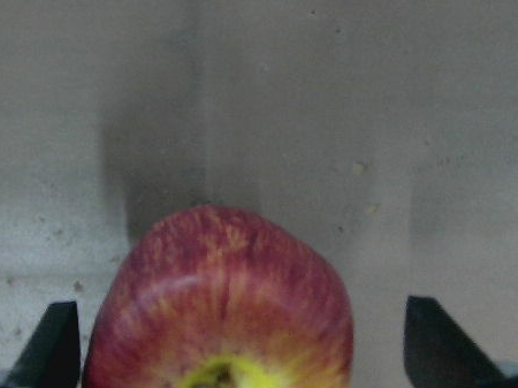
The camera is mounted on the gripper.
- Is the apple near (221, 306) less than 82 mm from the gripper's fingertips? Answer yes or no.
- Yes
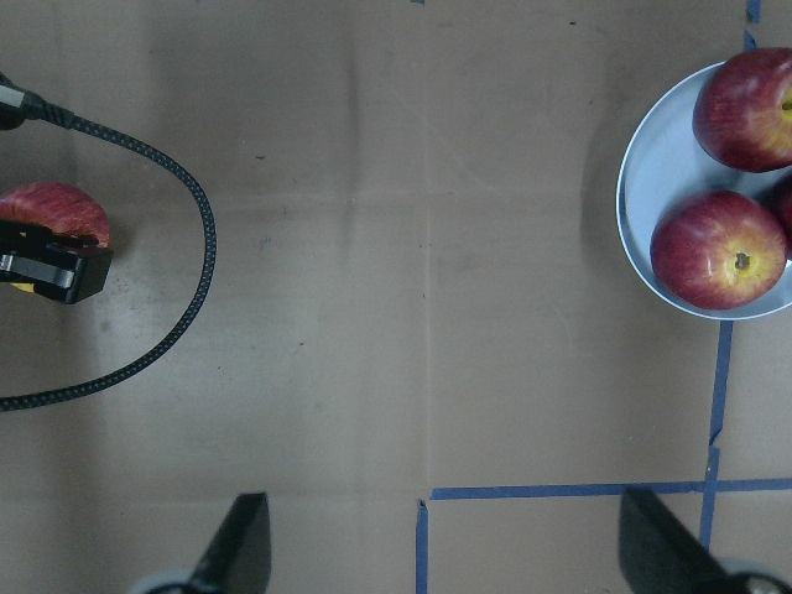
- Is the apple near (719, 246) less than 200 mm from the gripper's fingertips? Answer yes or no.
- No
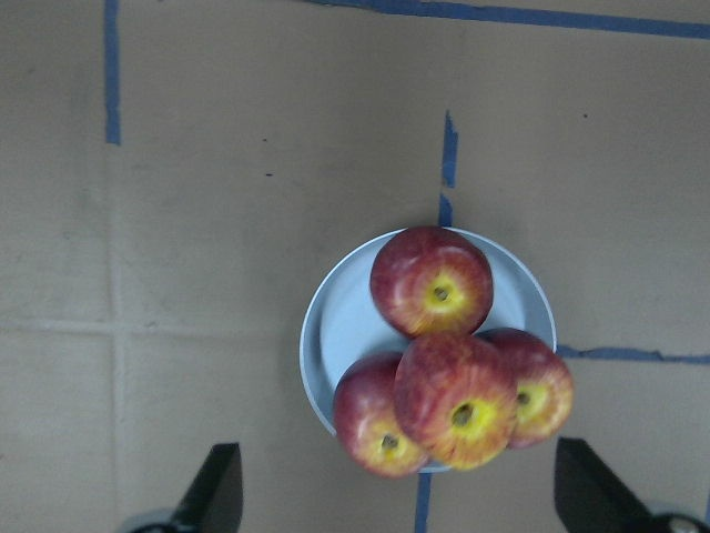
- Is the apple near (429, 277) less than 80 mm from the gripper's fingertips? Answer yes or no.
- No
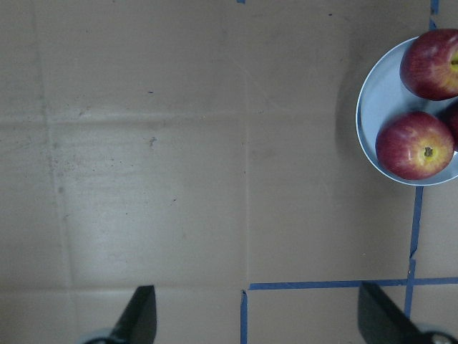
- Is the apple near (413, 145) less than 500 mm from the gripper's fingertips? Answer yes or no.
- Yes
